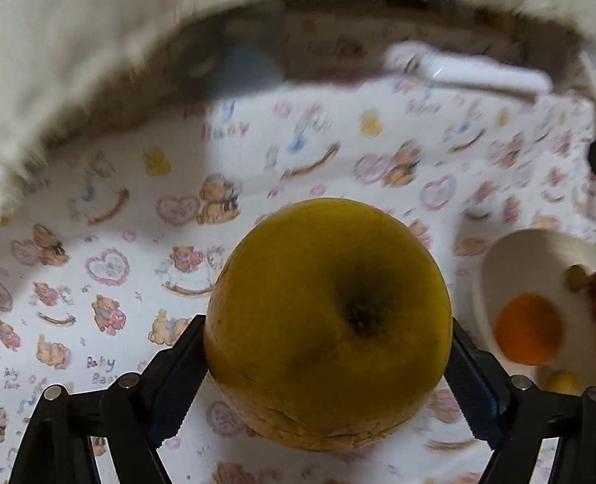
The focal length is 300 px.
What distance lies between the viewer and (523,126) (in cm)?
23.2

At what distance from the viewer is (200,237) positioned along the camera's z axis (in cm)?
22.3

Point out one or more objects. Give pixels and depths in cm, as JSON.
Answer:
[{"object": "yellow apple", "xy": [329, 325], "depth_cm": 7.3}]

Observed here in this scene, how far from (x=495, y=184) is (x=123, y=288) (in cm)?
37.6

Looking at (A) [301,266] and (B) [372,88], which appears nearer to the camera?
(A) [301,266]

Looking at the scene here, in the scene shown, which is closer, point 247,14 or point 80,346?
point 247,14

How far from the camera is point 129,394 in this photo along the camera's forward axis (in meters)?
0.064

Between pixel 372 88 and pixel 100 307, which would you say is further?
pixel 100 307

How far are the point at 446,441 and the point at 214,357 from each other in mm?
146

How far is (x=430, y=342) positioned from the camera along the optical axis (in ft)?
0.248

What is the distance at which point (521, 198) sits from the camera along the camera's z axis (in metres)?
0.282

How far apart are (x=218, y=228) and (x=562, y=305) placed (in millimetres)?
294

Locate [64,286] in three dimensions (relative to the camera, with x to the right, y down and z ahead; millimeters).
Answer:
(-204, 39, 202)

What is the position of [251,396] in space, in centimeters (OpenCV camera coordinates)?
(-1.3, 4.2, 7.4)

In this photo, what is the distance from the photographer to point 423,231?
26.8cm

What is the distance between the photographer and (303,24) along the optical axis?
0.249 metres

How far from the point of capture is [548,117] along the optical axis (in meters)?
0.234

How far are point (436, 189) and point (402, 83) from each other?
4.25 inches
